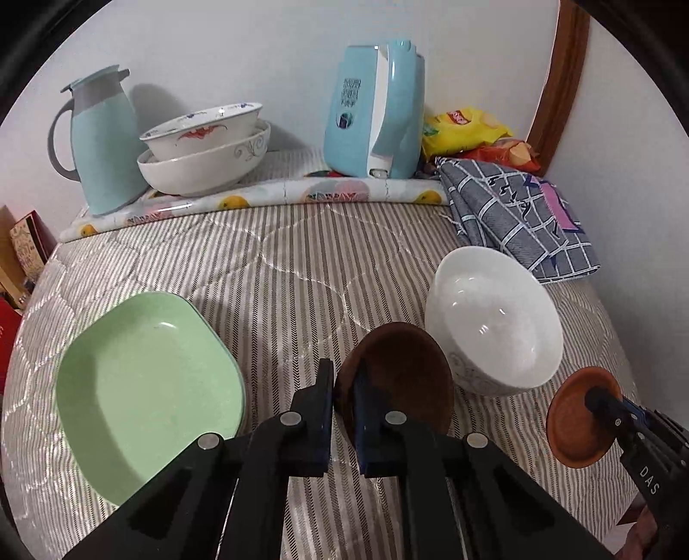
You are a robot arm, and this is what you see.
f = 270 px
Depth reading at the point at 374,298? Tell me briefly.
9.2 inches, roughly.
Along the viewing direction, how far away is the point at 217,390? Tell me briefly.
Roughly 6.1 inches.
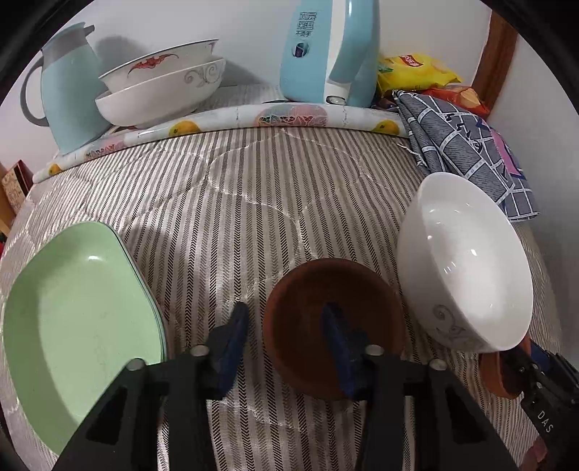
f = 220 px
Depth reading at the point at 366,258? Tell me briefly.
5.9 inches, roughly.
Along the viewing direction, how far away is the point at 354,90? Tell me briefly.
Roughly 8.7 inches.
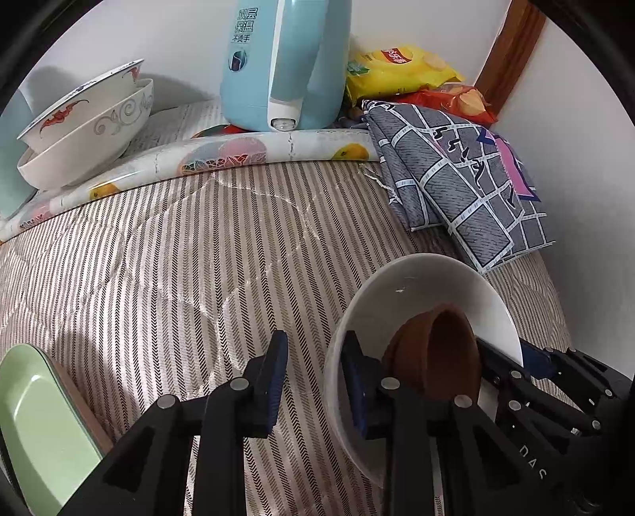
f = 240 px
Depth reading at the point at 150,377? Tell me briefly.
4.6 inches, roughly.
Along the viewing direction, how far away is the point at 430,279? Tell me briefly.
Roughly 5.1 inches.
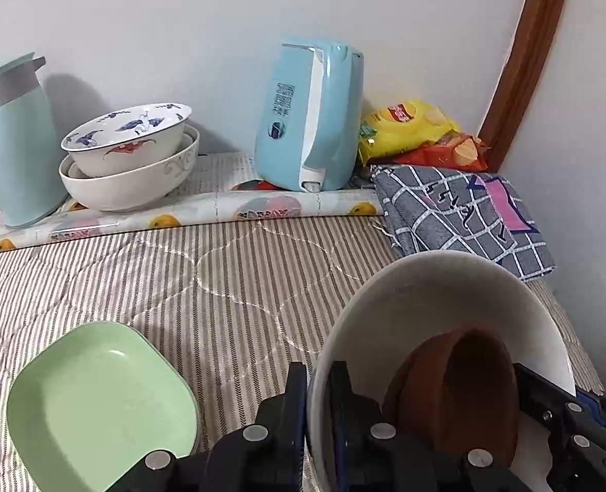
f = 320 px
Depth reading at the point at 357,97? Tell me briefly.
14.8 inches, roughly.
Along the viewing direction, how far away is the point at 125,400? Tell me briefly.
Roughly 7.7 inches.
